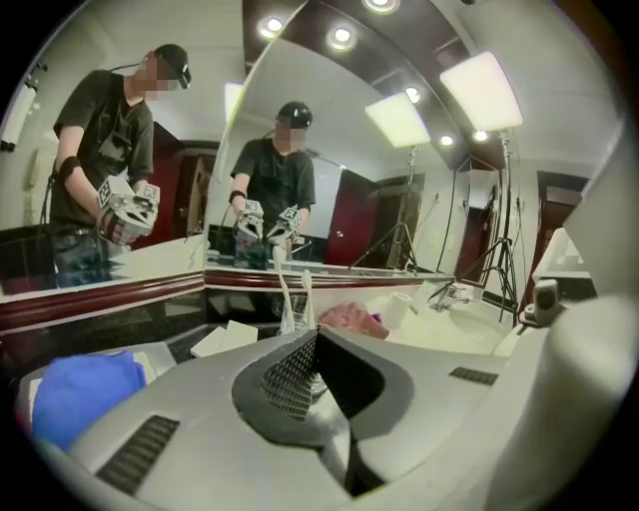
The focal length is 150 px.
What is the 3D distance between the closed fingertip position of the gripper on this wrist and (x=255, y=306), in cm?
26.3

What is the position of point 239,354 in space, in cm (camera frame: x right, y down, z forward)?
(-3.9, 5.2, 6.3)

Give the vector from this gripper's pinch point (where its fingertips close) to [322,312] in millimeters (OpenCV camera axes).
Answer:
(11, 109, 280)

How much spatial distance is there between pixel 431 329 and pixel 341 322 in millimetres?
368

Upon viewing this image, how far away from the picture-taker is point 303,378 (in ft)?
0.252

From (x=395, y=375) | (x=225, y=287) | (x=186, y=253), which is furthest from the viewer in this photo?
(x=225, y=287)

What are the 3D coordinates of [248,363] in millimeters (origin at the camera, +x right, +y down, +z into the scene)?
(-31, 50, 56)

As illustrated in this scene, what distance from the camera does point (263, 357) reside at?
0.062 m

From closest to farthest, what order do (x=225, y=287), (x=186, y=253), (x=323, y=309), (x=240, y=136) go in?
1. (x=186, y=253)
2. (x=225, y=287)
3. (x=323, y=309)
4. (x=240, y=136)

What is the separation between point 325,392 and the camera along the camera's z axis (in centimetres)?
19.5

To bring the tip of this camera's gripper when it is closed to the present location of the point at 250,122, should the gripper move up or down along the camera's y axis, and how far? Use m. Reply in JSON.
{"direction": "up", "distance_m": 1.485}

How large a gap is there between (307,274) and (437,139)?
1.497 meters

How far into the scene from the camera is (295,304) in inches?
12.41

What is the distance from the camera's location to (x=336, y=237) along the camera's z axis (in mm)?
1980

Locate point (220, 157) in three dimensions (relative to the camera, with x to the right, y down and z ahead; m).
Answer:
(-0.179, -0.180, 0.225)

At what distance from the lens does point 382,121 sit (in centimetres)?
75.1

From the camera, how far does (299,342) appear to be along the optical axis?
3.26 inches

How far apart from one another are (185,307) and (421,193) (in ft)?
6.888

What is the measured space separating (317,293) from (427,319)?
49.7cm

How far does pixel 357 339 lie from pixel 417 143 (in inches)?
50.96

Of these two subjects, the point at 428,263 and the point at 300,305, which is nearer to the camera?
the point at 300,305

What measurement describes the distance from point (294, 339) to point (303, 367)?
0.018 m

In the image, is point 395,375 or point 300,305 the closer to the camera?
point 395,375

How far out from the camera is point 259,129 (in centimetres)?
131.9

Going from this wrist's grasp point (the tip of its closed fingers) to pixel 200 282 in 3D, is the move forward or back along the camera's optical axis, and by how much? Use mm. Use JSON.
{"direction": "forward", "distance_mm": 135}

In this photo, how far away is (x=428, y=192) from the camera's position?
1.397m

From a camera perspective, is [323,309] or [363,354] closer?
[363,354]
